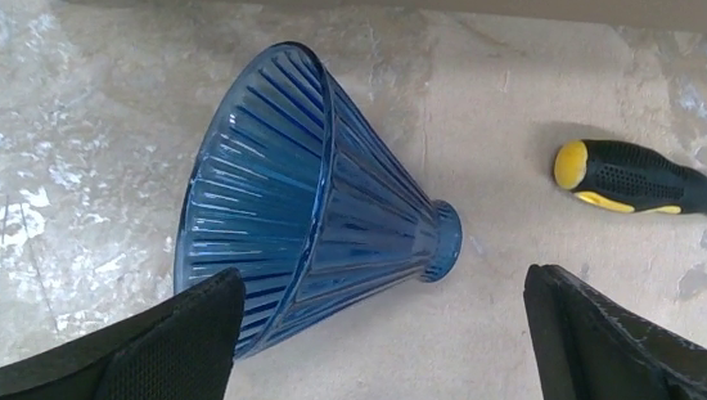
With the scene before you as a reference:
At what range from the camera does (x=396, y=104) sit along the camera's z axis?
227mm

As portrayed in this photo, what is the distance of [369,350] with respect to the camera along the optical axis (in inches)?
8.50

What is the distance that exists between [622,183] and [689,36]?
0.355 feet

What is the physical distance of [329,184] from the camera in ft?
0.436

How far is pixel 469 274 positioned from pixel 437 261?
0.087ft

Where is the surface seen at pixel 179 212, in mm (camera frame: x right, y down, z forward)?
(-62, 4, 208)

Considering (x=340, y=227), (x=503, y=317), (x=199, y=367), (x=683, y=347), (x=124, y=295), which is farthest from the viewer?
(x=503, y=317)

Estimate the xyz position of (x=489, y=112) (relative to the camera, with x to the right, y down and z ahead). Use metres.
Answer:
(0.059, -0.038, 0.234)

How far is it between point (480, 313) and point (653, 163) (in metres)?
0.096

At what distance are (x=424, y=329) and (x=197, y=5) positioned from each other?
0.502ft

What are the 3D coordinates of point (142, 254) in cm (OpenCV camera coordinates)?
(-7.3, 1.9, 20.4)

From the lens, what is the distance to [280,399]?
0.684 ft

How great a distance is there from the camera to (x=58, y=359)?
9.0 cm

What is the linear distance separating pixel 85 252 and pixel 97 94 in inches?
2.18

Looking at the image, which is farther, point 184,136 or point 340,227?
point 184,136

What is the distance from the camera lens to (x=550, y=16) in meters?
0.231

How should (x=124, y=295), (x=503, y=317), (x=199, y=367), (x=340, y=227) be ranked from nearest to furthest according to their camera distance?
(x=199, y=367)
(x=340, y=227)
(x=124, y=295)
(x=503, y=317)

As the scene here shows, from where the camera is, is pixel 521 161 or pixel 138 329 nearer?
pixel 138 329

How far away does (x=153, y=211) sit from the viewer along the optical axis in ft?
0.676

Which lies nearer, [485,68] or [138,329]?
[138,329]

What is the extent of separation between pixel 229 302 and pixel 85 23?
130 mm

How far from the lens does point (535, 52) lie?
0.791 ft

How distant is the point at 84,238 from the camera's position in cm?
20.1
